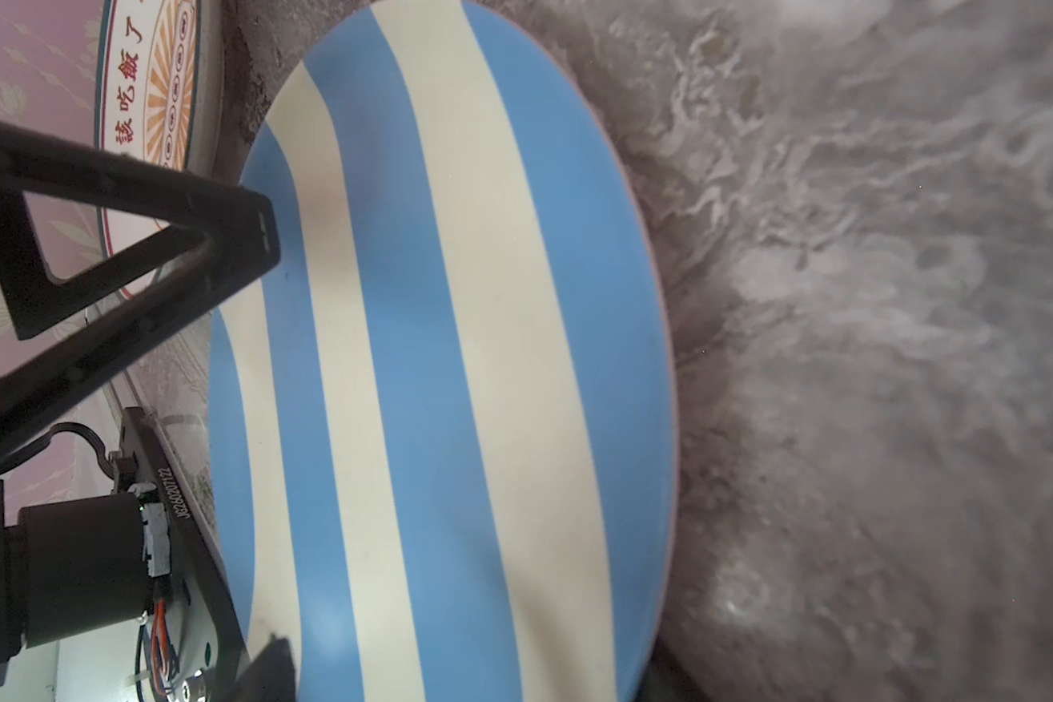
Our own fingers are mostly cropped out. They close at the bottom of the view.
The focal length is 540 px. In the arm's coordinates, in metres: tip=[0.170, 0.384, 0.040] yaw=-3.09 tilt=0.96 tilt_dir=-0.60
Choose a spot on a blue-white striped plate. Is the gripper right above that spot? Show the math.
Blue-white striped plate: at (446, 429)
Going straight down, the gripper lands at: (529, 632)
Gap right in the image ≈ -0.025 m
Gap up in the image ≈ 0.037 m
Image right, in the arm's axes = (cos(yaw), sin(yaw)) = (cos(-3.09), sin(-3.09)) = (-0.999, -0.052)
Image up, in the arm's axes = (-sin(yaw), cos(yaw)) = (0.052, -0.999)
Move = gap right * image right + gap up * image up = -0.025 * (-0.999, -0.052) + 0.037 * (0.052, -0.999) = (0.027, -0.036) m
New position = tip + move = (0.170, 0.384) + (0.027, -0.036) = (0.197, 0.348) m
Distance to move = sqrt(0.027^2 + (-0.036)^2) = 0.045 m
Lined up (within 0.02 m)? 0.045 >= 0.02, so no
